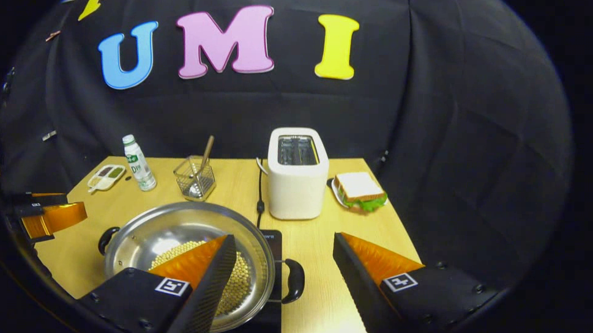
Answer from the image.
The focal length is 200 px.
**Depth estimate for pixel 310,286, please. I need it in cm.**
30.3 cm.

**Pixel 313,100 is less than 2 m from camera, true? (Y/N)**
Y.

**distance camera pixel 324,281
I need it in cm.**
31.1 cm.

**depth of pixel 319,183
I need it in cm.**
38.6 cm.

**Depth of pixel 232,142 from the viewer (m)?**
0.814 m.

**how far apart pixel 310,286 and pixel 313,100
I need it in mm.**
723 mm.

